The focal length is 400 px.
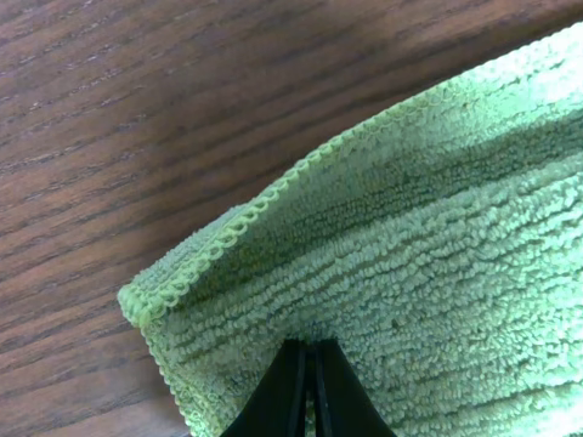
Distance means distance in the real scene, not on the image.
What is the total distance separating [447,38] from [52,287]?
117 millimetres

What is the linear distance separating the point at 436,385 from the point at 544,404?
2.3cm

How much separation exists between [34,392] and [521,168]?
133 mm

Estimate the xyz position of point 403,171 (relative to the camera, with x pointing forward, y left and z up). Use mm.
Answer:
(88, -25, 10)

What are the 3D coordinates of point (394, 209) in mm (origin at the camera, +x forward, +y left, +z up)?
(88, -23, 2)

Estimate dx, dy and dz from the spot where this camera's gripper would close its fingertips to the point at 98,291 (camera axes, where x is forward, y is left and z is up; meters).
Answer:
(0.007, 0.052, 0.015)

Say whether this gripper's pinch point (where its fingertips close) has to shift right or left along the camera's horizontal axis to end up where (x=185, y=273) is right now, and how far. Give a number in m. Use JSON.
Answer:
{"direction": "left", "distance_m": 0.026}

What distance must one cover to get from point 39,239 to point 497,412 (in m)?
0.119

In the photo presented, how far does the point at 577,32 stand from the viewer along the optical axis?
0.270 ft

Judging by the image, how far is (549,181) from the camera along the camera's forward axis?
0.082m

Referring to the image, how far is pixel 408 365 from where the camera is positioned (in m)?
0.089

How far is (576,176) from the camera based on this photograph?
8.1 centimetres

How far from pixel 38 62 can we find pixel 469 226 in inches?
4.37

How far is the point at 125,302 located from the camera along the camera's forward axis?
0.292 feet

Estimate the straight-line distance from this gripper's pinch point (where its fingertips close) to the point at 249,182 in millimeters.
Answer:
45

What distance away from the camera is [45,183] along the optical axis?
102 millimetres

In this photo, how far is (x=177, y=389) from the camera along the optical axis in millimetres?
95

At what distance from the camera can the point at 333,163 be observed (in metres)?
0.087

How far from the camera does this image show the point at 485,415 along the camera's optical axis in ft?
0.286

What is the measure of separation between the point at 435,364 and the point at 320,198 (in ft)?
0.151

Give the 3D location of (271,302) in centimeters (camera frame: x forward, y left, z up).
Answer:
(9.0, 0.4, -1.9)
